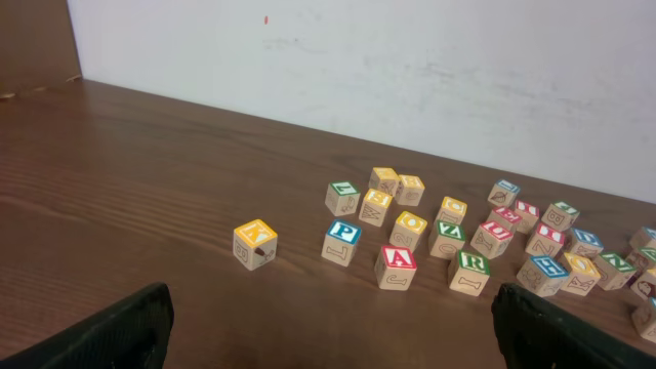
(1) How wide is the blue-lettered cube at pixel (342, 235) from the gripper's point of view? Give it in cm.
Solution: 3.1 centimetres
